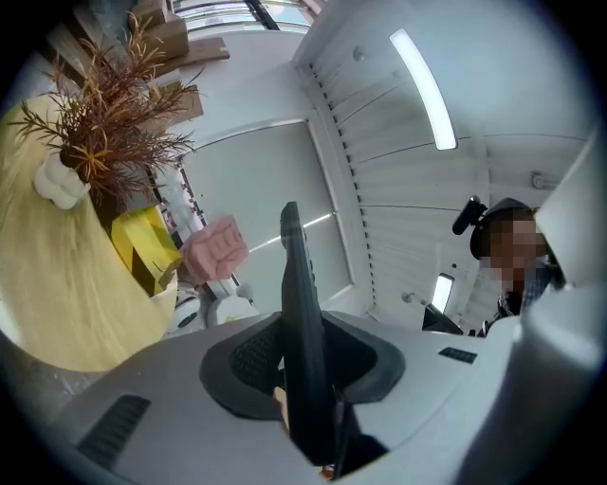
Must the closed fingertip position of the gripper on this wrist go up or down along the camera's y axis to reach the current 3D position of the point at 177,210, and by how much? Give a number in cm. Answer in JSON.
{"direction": "up", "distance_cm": 39.8}

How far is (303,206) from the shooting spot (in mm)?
2258

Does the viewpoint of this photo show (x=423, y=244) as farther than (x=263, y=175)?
No

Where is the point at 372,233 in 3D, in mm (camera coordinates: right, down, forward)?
(1251, -138, 2357)

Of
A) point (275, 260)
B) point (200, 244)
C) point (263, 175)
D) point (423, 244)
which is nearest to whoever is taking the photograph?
point (200, 244)

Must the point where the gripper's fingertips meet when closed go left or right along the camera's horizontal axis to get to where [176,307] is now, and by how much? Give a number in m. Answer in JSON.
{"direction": "left", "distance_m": 0.805}

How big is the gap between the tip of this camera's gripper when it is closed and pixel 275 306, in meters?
2.597

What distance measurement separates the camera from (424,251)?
1.542 meters

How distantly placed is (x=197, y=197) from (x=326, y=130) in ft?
6.893

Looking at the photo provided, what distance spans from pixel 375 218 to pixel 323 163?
4.020 ft

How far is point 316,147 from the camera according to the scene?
2.104 m

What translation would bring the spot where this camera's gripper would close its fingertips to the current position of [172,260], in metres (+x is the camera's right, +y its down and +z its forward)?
(-0.433, 0.012, 0.267)

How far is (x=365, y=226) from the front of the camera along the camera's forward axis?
2431 mm

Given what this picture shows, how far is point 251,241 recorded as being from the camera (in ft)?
6.770

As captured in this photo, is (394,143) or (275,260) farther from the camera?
(275,260)

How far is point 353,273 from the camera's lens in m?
2.779

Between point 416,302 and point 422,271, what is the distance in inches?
26.92

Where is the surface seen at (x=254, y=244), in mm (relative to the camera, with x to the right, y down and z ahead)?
(-693, 53, 2089)

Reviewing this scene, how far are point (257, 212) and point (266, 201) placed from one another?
20.9 centimetres

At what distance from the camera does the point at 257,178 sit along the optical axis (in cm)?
192.2

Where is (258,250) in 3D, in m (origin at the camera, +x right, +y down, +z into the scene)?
(-0.646, 0.141, 2.128)

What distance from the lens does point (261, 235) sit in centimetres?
209.9

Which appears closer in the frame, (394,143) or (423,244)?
(394,143)

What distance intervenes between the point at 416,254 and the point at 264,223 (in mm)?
2241

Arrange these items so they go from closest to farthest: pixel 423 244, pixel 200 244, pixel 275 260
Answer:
pixel 200 244
pixel 423 244
pixel 275 260

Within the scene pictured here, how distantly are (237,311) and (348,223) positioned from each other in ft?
7.262

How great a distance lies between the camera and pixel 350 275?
2911 millimetres
